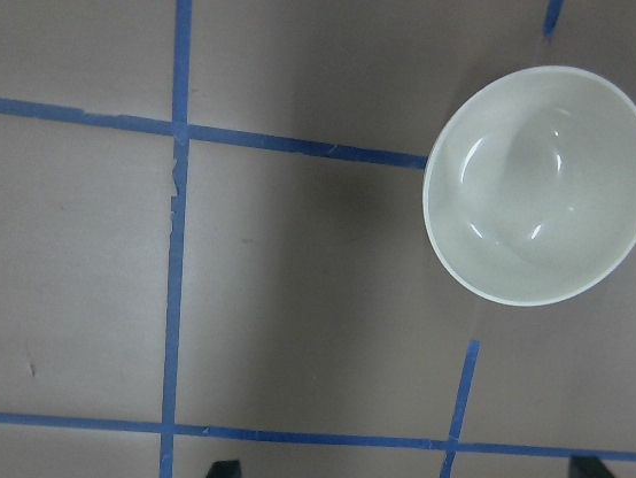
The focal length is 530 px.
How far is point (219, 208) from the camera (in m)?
0.382
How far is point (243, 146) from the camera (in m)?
0.371
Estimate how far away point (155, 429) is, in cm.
43.0
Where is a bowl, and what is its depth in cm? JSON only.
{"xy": [538, 178], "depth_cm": 39.8}
